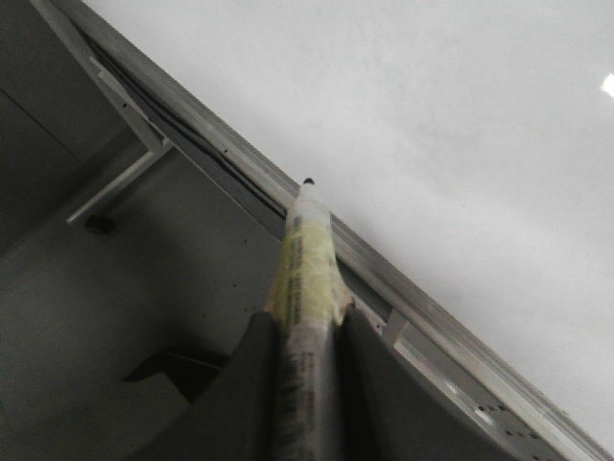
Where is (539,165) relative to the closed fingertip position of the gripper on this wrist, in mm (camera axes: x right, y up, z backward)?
(98, 55, -86)

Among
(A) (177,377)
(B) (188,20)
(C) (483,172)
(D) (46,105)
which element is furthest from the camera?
(D) (46,105)

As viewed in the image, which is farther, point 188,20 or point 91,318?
point 91,318

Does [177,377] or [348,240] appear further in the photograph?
[177,377]

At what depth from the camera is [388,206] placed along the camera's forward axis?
0.26 metres

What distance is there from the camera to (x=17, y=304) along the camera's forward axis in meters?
1.19

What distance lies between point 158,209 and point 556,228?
1.10 meters

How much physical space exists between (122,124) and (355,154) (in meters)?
1.04

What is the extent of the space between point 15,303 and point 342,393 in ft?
4.37

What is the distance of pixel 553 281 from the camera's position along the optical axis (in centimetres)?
21.6

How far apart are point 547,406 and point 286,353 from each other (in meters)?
0.19

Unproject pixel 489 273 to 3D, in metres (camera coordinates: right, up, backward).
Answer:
(0.088, -0.026, -0.233)

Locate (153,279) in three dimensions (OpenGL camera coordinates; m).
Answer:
(-0.381, -0.144, -1.145)

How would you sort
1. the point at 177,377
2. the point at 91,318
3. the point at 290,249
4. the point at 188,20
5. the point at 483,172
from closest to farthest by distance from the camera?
1. the point at 290,249
2. the point at 483,172
3. the point at 188,20
4. the point at 177,377
5. the point at 91,318

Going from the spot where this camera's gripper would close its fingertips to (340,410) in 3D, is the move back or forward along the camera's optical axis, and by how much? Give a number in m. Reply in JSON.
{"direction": "back", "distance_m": 0.026}

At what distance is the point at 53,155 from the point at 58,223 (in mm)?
199

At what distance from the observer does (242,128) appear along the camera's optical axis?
0.31m

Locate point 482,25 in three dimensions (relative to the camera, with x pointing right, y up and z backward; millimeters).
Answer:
(72, 82, -200)

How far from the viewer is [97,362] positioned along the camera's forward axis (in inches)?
43.33

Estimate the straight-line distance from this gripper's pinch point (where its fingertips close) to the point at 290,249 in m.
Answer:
0.03

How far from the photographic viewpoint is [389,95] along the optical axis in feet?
0.78

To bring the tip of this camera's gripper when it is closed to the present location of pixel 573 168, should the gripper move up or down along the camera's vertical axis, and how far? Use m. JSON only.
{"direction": "up", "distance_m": 0.053}

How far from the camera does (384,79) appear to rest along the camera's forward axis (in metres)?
0.24

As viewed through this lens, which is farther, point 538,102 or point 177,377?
point 177,377

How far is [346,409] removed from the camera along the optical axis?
9.4cm

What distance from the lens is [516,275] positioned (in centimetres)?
22.5

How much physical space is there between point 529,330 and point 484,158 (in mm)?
87
